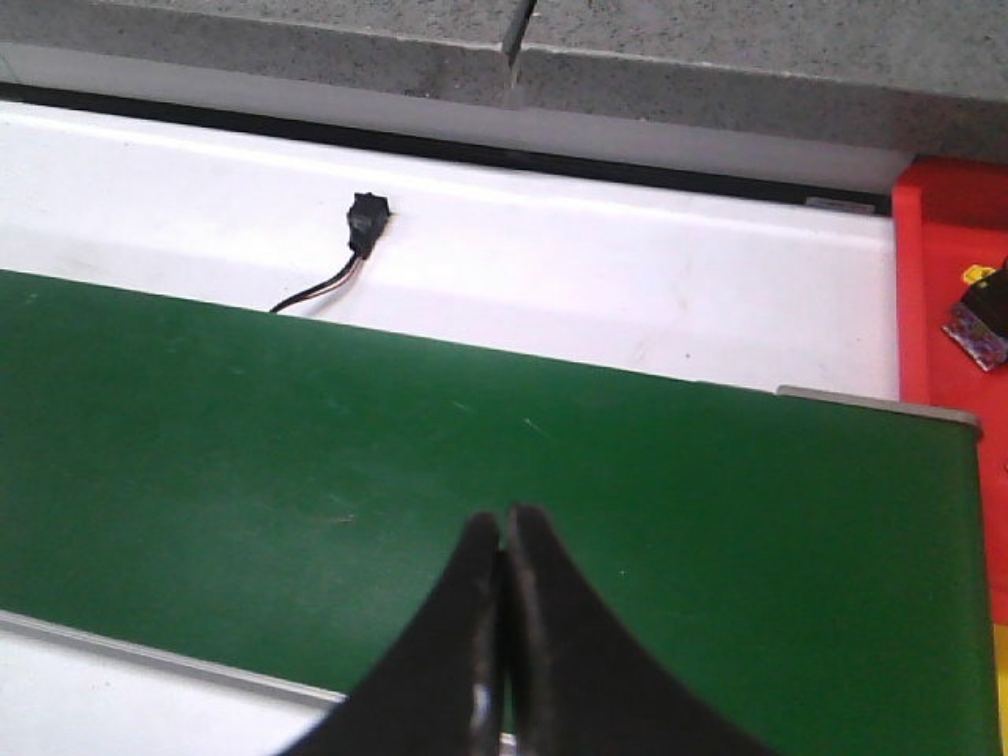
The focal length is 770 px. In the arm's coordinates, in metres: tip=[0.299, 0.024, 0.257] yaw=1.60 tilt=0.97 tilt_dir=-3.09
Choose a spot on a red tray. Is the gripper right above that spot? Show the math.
Red tray: at (950, 203)
Spot straight below the gripper: (542, 753)
Gap right in the picture ≈ 0.233 m
Gap up in the picture ≈ 0.272 m
Picture right, in the arm's axes = (cos(yaw), sin(yaw)) = (cos(1.60), sin(1.60)) = (-0.029, 1.000)
Picture up, in the arm's axes = (-sin(yaw), cos(yaw)) = (-1.000, -0.029)
Move = gap right * picture right + gap up * picture up = 0.233 * (-0.029, 1.000) + 0.272 * (-1.000, -0.029) = (-0.279, 0.225) m
Goal = tip + move = (0.299, 0.024) + (-0.279, 0.225) = (0.020, 0.249) m
Distance to move = sqrt((-0.279)^2 + 0.225^2) = 0.358 m
Lined up (within 0.02 m)? 0.358 >= 0.02, so no
